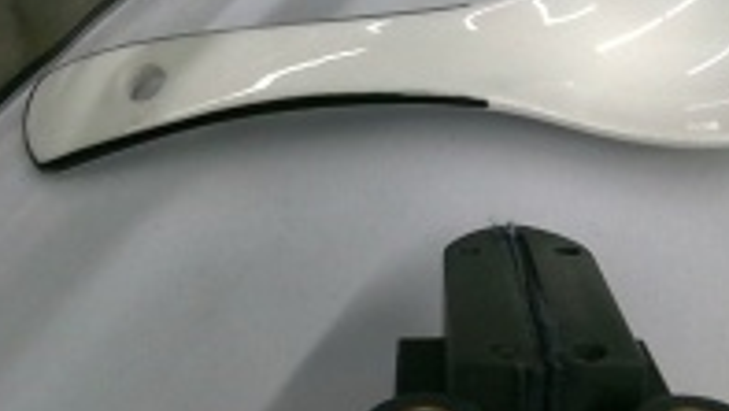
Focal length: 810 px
the white ceramic spoon at 545,53 z-depth - 12.3 cm
camera range to the spot at pixel 209,320 - 11.7 cm
closest between the spot at pixel 656,349 and the spot at pixel 368,9 - the spot at pixel 656,349
3D dist the white ceramic spoon at 545,53 to the spot at pixel 368,9 - 3.4 cm
distance the spot at pixel 438,264 to the spot at pixel 727,87 - 5.3 cm
the spot at pixel 727,87 depth (from camera) - 12.2 cm
the spot at pixel 271,375 range from camera - 11.4 cm
